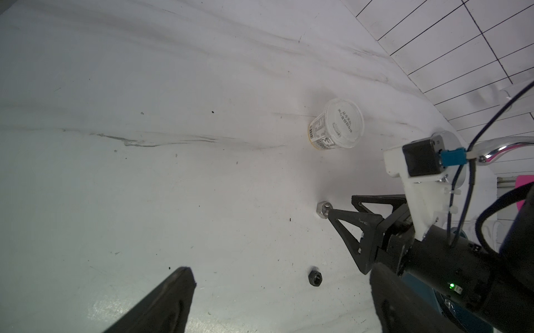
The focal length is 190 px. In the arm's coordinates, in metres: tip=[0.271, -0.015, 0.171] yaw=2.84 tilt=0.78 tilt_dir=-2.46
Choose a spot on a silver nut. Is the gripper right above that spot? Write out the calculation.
Silver nut: at (323, 206)
Spot straight below the gripper: (215, 230)
Gap right in the picture ≈ 0.165 m
Gap up in the picture ≈ 0.024 m
Picture right, in the arm's axes = (cos(yaw), sin(yaw)) = (cos(2.84), sin(2.84)) = (-0.955, 0.297)
Picture up, in the arm's axes = (-sin(yaw), cos(yaw)) = (-0.297, -0.955)
Move = gap right · picture right + gap up · picture up = 0.165 · (-0.955, 0.297) + 0.024 · (-0.297, -0.955) = (-0.165, 0.026) m
Target = tip + move = (0.271, -0.015) + (-0.165, 0.026) = (0.106, 0.011) m
Length of the move = √((-0.165)² + 0.026²) = 0.167 m
Lined up (within 0.02 m)? 0.167 ≥ 0.02, so no
